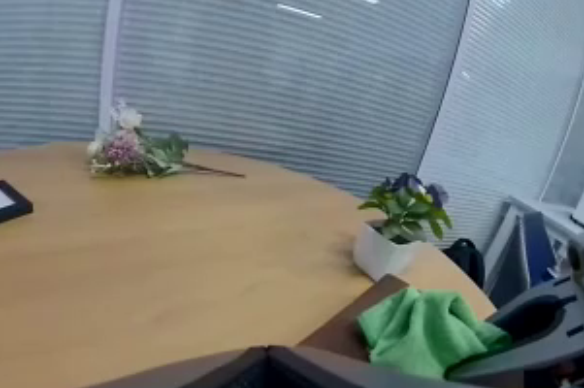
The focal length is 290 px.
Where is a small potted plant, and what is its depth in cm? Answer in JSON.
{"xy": [412, 206], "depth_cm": 34.8}
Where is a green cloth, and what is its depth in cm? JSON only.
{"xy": [420, 334], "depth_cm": 18.3}
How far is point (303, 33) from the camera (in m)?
0.770
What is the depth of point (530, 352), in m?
0.133
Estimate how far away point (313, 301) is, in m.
0.322
